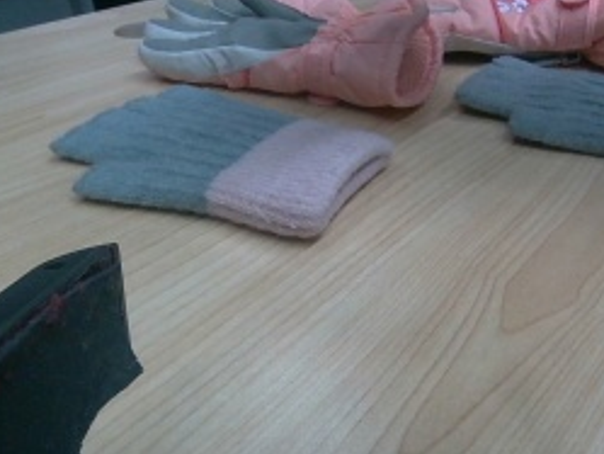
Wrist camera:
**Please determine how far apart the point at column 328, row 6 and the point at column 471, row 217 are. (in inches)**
Close to 7.4 in.

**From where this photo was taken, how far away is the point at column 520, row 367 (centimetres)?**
Roughly 15.7 cm.

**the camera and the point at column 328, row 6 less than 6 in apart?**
nope

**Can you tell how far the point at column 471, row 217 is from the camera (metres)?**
Roughly 0.223 m.

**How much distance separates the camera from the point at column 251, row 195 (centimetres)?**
Estimated at 21.9 cm.

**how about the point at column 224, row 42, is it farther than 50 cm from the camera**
nope

